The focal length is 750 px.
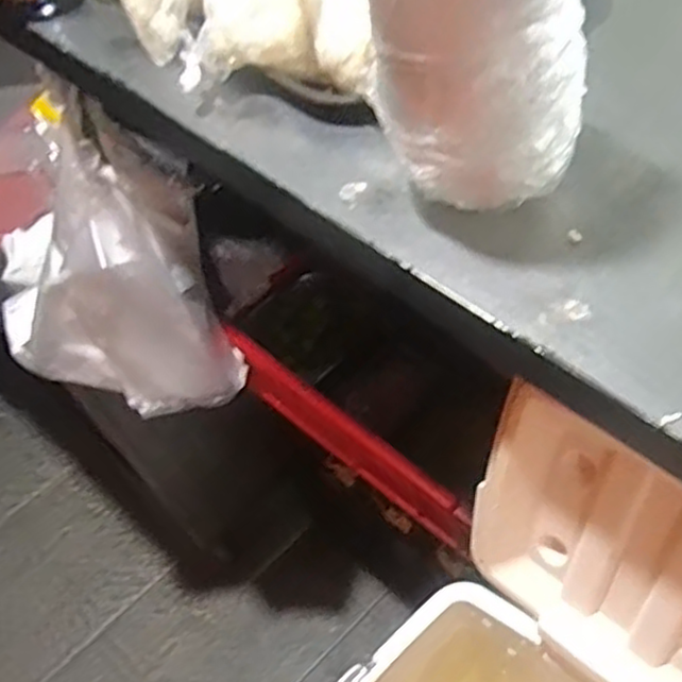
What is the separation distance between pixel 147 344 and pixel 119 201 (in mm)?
182

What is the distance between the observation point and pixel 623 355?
443 millimetres

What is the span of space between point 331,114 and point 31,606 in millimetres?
1685

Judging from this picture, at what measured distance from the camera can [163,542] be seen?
6.117 ft

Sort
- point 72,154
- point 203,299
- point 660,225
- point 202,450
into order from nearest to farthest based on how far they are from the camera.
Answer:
point 660,225 < point 72,154 < point 203,299 < point 202,450

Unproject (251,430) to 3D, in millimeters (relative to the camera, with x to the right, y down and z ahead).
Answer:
(-208, 224, 1839)

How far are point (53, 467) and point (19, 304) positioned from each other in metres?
1.100

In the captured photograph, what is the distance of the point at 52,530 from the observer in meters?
2.018

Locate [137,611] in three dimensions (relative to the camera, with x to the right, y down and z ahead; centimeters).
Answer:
(-47.6, 64.2, 177.2)

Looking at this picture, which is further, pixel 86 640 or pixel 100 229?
pixel 86 640

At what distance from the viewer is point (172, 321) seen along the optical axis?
3.277 feet

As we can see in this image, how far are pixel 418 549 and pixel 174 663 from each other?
62.1 cm

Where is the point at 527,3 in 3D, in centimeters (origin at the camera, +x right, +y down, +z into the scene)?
(9.9, -16.9, 41.8)

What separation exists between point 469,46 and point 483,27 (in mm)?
12

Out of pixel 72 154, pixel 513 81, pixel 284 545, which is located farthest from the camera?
pixel 284 545

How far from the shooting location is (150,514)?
190.2cm

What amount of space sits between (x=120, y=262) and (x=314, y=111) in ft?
1.310

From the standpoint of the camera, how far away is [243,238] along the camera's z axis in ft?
3.803

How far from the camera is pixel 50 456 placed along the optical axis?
212.5 cm

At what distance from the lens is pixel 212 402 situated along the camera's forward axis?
3.420ft

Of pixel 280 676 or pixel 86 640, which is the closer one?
pixel 280 676

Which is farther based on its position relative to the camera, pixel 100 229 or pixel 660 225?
pixel 100 229

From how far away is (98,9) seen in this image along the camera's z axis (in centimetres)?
81.5
